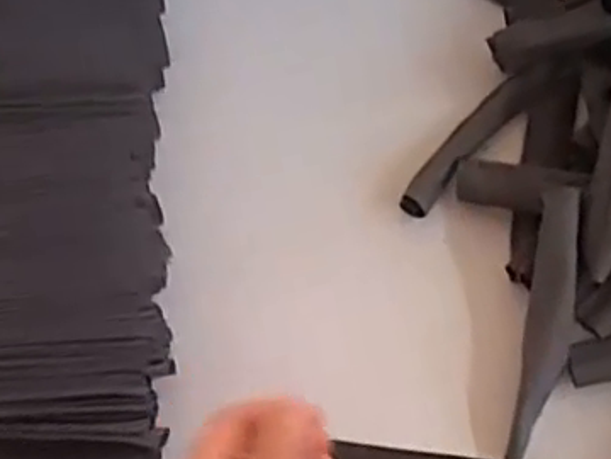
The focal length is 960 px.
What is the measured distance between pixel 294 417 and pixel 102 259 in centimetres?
26.5

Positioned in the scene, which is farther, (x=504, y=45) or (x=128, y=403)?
(x=504, y=45)

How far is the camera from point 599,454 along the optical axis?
642 mm

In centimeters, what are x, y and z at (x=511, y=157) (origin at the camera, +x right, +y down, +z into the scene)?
(16.3, -5.7, 74.9)

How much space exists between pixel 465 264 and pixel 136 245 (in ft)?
0.775

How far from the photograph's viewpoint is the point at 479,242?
0.713m

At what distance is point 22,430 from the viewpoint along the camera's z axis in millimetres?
636

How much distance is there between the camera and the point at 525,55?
0.743 meters

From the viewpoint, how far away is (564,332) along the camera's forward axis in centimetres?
65.9

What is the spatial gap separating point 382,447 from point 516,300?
0.141m

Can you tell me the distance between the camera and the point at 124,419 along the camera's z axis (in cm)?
63.0

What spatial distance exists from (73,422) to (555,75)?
43.8 cm

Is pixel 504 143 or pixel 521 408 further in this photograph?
pixel 504 143

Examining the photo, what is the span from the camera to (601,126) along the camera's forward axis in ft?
2.280

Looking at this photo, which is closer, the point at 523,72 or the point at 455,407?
the point at 455,407

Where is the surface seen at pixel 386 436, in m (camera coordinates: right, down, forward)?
(0.055, 0.141, 0.663)

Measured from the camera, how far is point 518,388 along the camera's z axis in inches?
25.82

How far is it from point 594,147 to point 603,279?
0.106 m

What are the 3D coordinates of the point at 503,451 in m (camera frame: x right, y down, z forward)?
(0.132, 0.148, 0.643)

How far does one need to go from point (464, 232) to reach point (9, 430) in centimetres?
34.0

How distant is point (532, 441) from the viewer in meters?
0.643
